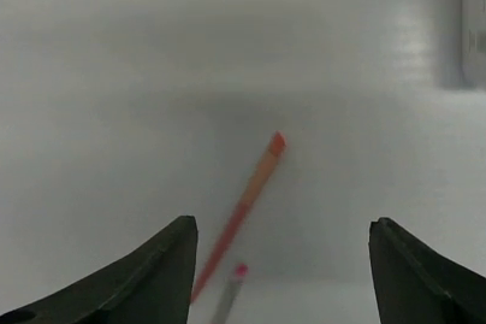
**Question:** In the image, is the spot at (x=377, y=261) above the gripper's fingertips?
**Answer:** no

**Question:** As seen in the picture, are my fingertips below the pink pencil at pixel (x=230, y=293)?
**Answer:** no

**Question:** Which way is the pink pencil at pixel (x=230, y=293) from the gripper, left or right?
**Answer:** left

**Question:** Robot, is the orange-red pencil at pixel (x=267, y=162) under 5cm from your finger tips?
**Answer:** no

